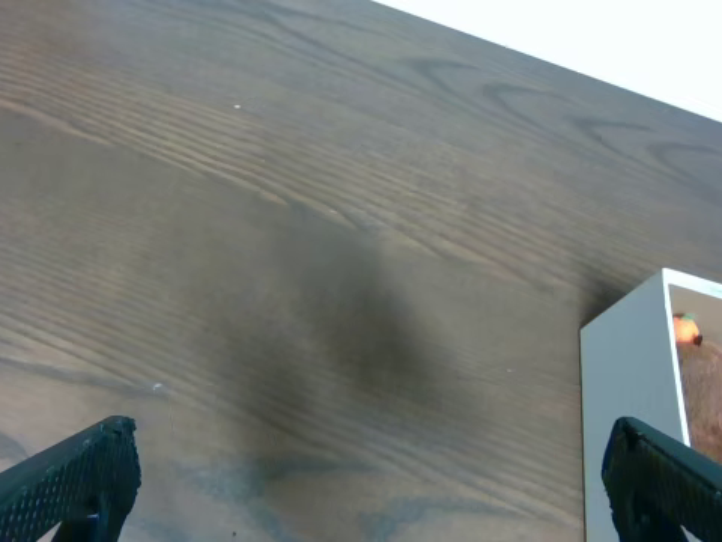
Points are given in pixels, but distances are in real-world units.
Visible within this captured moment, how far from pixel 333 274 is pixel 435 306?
0.281 feet

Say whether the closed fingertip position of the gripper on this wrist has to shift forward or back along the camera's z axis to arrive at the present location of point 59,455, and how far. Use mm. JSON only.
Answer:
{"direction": "back", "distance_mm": 20}

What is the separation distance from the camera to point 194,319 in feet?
1.15

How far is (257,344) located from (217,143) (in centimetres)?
19.6

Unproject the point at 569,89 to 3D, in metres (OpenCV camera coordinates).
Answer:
(0.250, -0.218, 0.581)

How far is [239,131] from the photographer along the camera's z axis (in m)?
0.45

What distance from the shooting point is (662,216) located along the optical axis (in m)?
0.50

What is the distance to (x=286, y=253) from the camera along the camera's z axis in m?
0.39

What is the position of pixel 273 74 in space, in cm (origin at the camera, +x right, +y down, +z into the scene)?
(-9.0, -20.1, 50.0)

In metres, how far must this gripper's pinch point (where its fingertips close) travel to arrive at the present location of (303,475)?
0.24

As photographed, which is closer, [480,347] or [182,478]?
[182,478]

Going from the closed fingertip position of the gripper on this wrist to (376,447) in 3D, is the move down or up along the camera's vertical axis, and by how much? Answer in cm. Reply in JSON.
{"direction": "down", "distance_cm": 8.5}

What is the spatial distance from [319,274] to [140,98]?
242 mm

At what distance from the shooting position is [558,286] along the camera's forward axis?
1.398ft

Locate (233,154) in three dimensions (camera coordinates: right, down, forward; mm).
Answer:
(-113, -104, 434)

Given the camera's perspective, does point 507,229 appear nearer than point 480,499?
No

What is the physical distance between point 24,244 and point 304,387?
0.23 m

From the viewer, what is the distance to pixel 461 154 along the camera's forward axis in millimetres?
488

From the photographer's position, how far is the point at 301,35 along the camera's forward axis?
0.54 m

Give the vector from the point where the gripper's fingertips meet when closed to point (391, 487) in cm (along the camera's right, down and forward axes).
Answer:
(2.0, 10.6, 22.0)

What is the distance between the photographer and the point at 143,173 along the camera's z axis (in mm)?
406

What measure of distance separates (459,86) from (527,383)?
1.117ft

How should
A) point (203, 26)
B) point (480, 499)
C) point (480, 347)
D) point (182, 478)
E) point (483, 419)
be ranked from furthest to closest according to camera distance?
1. point (203, 26)
2. point (480, 347)
3. point (483, 419)
4. point (480, 499)
5. point (182, 478)

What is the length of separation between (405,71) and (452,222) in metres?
0.21

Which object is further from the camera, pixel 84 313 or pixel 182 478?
pixel 84 313

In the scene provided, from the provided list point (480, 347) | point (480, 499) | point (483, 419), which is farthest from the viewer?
point (480, 347)

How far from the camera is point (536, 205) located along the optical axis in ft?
1.55
